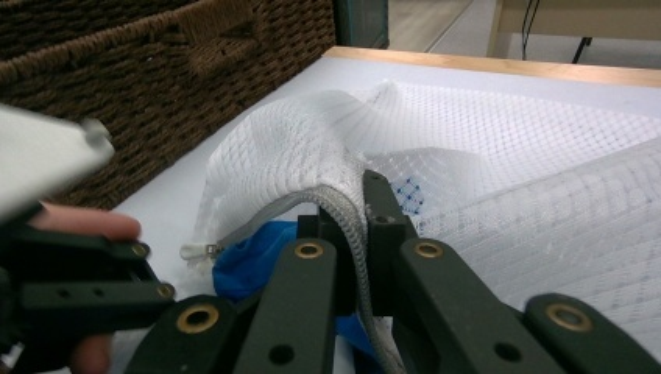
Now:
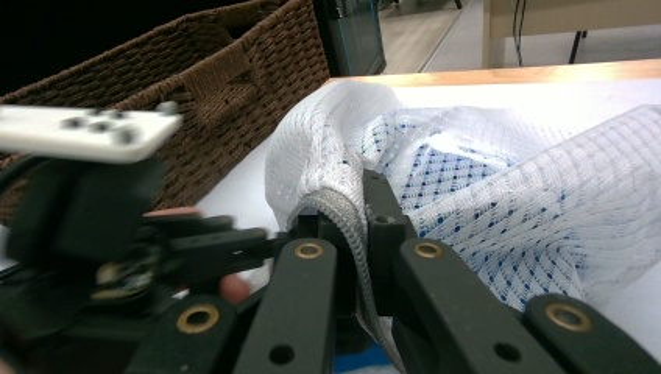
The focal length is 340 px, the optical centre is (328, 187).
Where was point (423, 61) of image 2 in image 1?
[428, 44]
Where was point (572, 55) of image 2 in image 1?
[574, 60]
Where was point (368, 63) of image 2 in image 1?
[372, 39]
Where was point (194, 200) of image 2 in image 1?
[176, 154]
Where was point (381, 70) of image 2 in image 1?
[385, 47]
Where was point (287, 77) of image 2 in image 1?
[291, 36]
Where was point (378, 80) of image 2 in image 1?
[384, 54]
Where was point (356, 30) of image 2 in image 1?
[363, 4]
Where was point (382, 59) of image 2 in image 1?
[386, 38]
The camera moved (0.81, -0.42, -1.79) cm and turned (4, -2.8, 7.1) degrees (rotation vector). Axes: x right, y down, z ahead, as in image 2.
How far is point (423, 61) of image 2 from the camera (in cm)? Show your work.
Same point in image 1: (428, 44)
Lens distortion: small
Corrected for the turn = (428, 44) rotated by (-4, 2.8, -7.1) degrees = (426, 57)
Shift in y = 57 − 61 = -4 px, too small to triangulate
Estimated depth ≈ 201.4 cm
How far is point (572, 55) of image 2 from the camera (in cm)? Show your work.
Same point in image 1: (574, 60)
Lens distortion: small
Corrected for the turn = (574, 60) rotated by (-4, 2.8, -7.1) degrees = (577, 52)
Shift in x = 577 − 572 = 5 px, too small to triangulate
Estimated depth ≈ 159.1 cm
